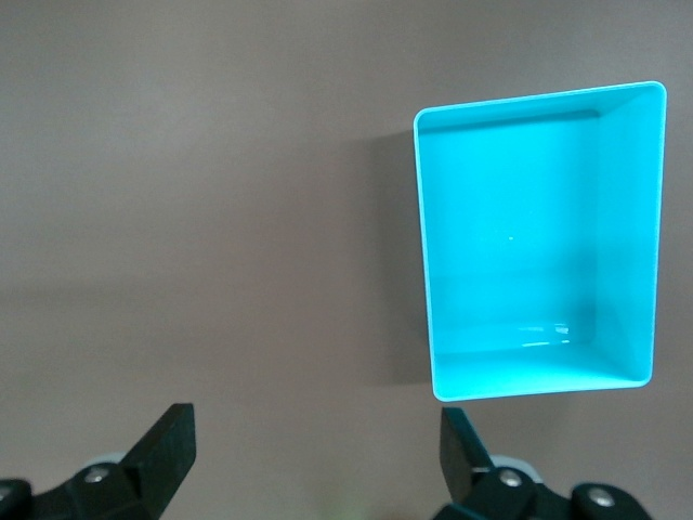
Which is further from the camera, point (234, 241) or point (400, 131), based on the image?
point (234, 241)

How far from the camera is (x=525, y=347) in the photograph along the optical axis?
1.858 feet

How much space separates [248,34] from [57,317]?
0.471 metres

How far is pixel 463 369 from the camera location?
532mm

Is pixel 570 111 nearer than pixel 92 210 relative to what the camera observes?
Yes

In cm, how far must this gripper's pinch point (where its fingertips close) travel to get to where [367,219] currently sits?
39.5

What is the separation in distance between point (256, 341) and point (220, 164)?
0.245 metres

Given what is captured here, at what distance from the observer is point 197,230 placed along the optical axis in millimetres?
555

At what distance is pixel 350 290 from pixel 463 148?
9.10 inches

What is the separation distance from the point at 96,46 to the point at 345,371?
52.5 centimetres

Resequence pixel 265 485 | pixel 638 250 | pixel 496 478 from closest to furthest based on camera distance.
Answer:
pixel 496 478, pixel 638 250, pixel 265 485

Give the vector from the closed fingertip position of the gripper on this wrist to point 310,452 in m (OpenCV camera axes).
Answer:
(-0.047, 0.224, 0.457)

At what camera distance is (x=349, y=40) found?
0.495 meters

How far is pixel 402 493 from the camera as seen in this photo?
0.628 meters

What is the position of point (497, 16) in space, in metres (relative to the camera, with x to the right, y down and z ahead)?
(0.172, -0.284, 0.481)

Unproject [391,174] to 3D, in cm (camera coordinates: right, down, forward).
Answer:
(5.3, -10.9, 52.7)

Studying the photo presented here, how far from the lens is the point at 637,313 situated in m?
0.477

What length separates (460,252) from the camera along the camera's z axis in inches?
21.39

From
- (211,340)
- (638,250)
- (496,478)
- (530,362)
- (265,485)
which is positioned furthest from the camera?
(265,485)

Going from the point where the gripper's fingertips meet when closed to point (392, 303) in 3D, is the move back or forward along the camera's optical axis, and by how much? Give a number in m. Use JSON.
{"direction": "forward", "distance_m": 0.400}

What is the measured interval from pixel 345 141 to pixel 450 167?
0.441 ft

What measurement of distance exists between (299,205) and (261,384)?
262 millimetres

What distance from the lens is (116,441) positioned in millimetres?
635

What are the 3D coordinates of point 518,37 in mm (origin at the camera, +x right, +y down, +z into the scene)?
(197, -262, 484)

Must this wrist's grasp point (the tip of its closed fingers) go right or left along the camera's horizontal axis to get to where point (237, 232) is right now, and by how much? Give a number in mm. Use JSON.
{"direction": "left", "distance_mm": 136}

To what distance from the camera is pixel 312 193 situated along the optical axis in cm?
53.7

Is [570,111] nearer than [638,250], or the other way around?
[638,250]
